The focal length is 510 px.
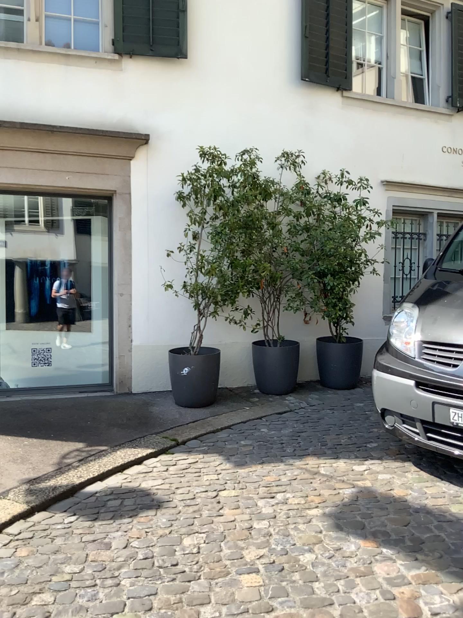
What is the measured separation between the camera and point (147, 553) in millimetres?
2506

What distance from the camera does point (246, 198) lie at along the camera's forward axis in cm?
494

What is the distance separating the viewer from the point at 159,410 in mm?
4891

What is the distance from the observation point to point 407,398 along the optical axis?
343cm

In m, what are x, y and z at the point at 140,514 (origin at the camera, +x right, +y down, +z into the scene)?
(-0.52, 1.17, 2.91)

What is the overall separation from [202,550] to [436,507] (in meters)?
1.36

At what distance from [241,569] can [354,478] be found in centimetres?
125

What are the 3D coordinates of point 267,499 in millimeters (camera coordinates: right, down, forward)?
(209, 1142, 3047)

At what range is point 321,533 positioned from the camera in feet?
8.63

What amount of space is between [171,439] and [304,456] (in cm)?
108

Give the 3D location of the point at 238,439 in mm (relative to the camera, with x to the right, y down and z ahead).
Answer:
(51, 1066, 4145)

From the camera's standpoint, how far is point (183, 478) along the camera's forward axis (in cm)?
341

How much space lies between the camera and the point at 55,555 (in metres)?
2.50

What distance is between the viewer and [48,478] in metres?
3.37

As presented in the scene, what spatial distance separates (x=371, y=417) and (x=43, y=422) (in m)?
2.92

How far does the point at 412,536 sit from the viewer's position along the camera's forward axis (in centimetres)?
258
